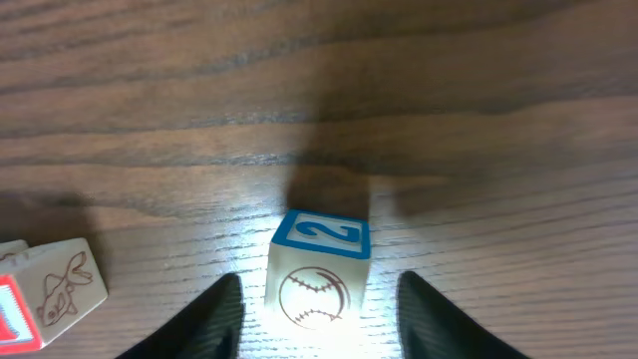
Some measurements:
| estimated depth of the spot at (204,207) | 12.6cm. |
| the spot at (405,148) → the spot at (180,80) length | 8.3cm. |
| distance from camera to the spot at (561,213) | 10.7cm. |
| the spot at (405,148) depth from viewpoint | 11.0cm. |
| farther object (the spot at (33,308) | the spot at (348,329)) | The spot at (33,308). |
| lens-to-spot at (507,149) distance | 10.5cm. |
| the spot at (180,80) camera distance | 11.5cm. |
